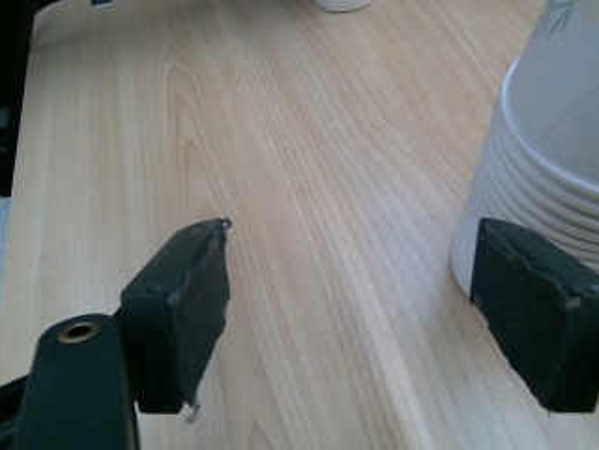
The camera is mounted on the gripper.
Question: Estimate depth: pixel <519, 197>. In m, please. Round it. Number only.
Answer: 0.12

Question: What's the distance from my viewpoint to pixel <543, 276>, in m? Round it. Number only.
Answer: 0.07

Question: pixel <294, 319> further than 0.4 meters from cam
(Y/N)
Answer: N.

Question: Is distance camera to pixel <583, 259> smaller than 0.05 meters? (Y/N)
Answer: N.

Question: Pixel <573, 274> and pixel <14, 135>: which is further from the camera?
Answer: pixel <14, 135>

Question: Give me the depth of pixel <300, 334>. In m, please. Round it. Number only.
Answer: 0.20

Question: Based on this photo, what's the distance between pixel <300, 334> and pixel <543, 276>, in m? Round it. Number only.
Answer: 0.14

